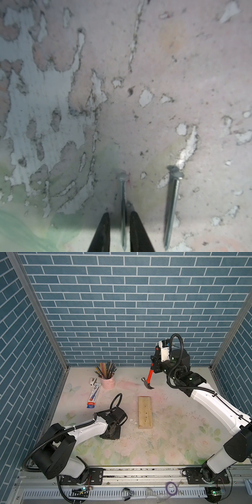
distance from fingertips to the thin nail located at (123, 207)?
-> 0.8 centimetres
